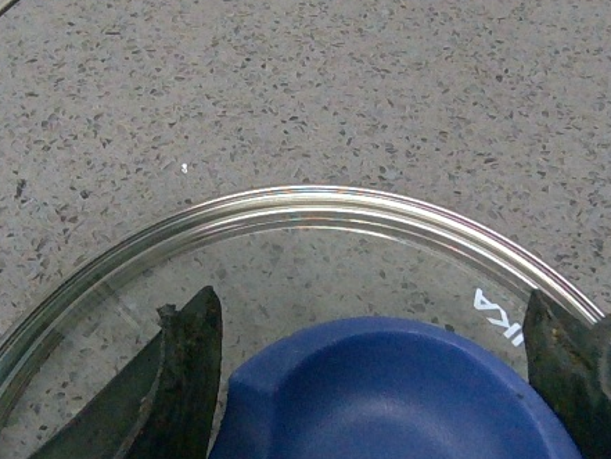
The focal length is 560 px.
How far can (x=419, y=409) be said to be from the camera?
0.08m

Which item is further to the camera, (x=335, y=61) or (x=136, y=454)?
(x=335, y=61)

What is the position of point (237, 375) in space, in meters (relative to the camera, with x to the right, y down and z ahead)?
(-0.009, 0.019, 0.075)

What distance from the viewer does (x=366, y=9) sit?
207 mm

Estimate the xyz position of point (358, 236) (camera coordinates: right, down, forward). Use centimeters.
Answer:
(1.5, 0.2, 15.3)

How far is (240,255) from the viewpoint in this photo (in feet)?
0.48

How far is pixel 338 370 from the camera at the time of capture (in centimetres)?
8.0

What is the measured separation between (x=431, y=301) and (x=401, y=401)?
0.215 ft

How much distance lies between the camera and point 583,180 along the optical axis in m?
0.17

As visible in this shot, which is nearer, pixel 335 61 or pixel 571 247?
pixel 571 247

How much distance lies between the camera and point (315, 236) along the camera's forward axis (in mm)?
152

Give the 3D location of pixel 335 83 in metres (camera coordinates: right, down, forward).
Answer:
(0.010, -0.049, 0.185)

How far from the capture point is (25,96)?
17.1cm

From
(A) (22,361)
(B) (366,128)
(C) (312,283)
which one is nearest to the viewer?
(A) (22,361)

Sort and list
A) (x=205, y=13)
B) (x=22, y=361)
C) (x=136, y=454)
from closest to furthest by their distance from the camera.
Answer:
(x=136, y=454) → (x=22, y=361) → (x=205, y=13)

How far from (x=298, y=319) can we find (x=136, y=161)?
0.220 ft

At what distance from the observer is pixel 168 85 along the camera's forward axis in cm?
17.8

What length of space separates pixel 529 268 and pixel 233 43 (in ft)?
0.40

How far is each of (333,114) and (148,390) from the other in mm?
123

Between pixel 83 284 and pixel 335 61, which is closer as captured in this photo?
pixel 83 284

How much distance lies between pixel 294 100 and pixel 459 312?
85 millimetres

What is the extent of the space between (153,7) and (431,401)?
0.17 m

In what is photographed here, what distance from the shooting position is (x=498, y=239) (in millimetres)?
151
